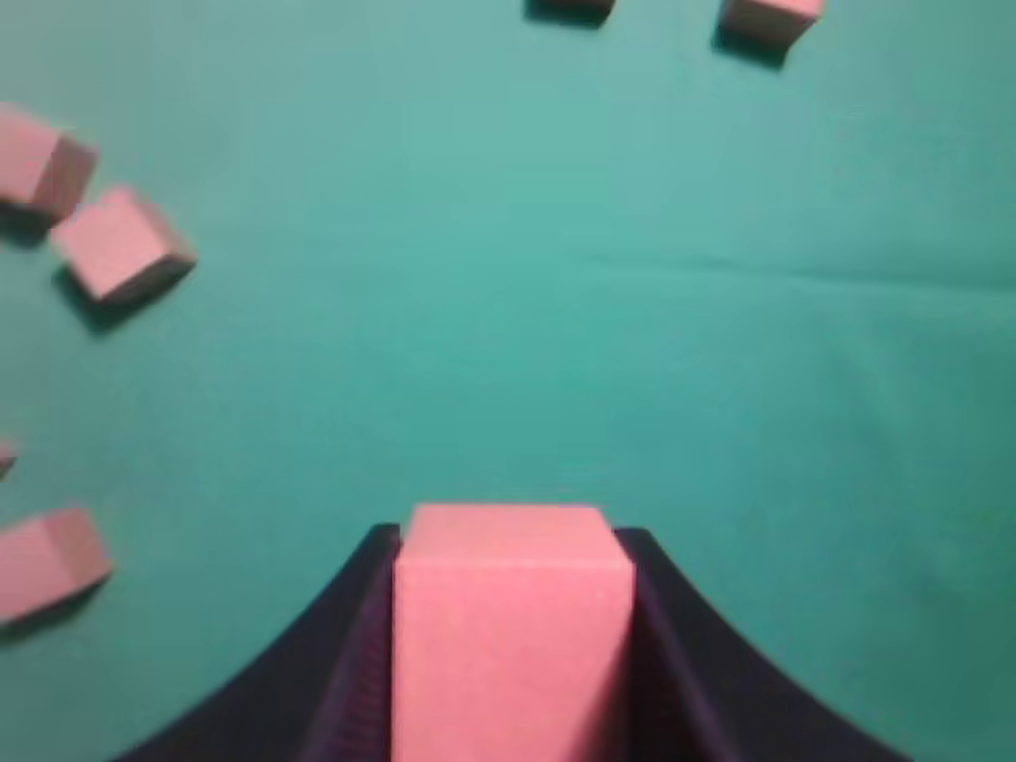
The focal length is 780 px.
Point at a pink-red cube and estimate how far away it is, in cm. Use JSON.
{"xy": [121, 250], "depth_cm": 27.6}
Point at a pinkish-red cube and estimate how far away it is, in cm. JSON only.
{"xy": [773, 23], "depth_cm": 30.5}
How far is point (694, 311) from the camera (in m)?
0.315
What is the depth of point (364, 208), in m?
0.309
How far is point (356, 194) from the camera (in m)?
0.309
